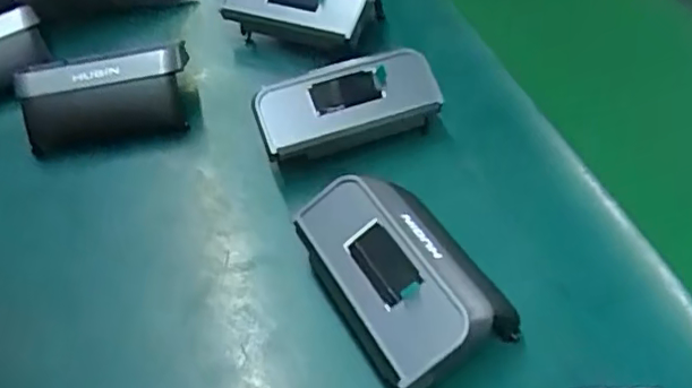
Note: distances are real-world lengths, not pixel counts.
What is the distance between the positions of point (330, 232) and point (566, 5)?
57.1 cm

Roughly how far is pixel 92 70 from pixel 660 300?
239 millimetres

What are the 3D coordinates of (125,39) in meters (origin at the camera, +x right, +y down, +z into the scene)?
(-0.115, -0.081, 0.338)

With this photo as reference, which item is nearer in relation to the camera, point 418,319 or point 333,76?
point 418,319

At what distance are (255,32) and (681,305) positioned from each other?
22.7cm

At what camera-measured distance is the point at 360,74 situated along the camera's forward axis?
10.58 inches

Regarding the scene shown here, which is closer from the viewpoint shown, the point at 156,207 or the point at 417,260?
the point at 417,260

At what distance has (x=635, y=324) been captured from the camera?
205mm

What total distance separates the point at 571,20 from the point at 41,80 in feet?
1.978

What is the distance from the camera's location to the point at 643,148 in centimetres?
98.0

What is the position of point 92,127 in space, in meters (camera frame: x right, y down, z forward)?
(-0.112, -0.030, 0.287)

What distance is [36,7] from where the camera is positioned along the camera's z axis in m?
0.337

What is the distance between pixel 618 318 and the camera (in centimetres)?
20.9

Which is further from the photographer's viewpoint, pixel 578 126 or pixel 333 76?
pixel 578 126

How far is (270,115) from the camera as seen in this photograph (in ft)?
0.861

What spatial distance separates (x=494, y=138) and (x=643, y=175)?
0.859 metres

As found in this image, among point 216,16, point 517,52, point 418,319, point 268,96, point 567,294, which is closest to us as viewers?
point 418,319

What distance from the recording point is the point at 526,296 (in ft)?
0.732

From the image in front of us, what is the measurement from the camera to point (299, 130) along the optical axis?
0.258 meters

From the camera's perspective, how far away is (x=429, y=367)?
18.5 centimetres

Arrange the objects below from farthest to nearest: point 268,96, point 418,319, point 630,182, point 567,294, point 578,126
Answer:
1. point 630,182
2. point 578,126
3. point 268,96
4. point 567,294
5. point 418,319

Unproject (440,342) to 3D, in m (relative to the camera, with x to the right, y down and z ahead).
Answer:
(0.027, 0.042, 0.185)

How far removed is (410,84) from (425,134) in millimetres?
23
